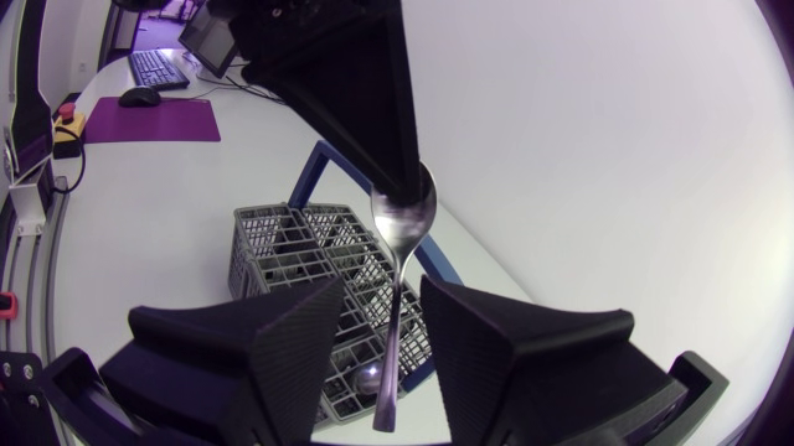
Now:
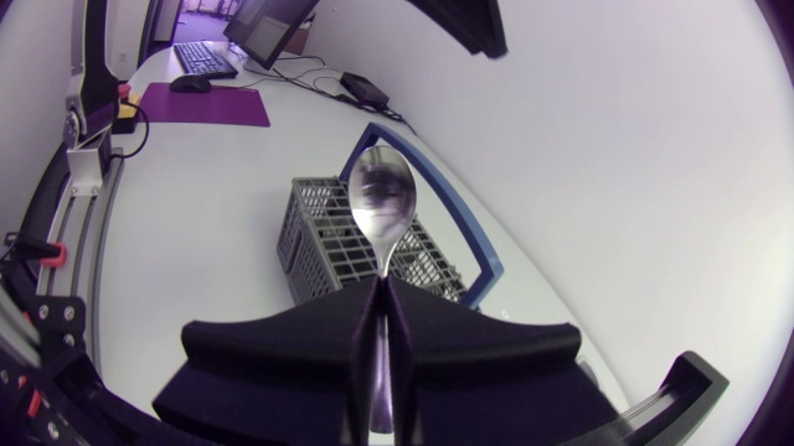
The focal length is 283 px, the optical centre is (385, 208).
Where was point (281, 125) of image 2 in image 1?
[231, 140]
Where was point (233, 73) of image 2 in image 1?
[185, 83]
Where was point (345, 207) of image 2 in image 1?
[296, 241]
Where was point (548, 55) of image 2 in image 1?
[515, 55]
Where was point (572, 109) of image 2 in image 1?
[540, 111]
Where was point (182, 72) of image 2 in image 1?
[133, 84]
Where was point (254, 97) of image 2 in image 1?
[206, 108]
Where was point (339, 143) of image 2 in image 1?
[293, 155]
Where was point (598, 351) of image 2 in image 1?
hidden
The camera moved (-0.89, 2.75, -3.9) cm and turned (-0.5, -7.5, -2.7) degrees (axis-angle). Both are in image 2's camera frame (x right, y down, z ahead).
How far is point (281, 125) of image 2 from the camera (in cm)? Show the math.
Same point in image 1: (231, 140)
Lens distortion: too large to triangulate
Depth by eye ≈ 64.5 cm
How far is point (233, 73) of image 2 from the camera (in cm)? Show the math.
Same point in image 1: (185, 83)
Lens distortion: too large to triangulate
Depth by eye ≈ 73.5 cm
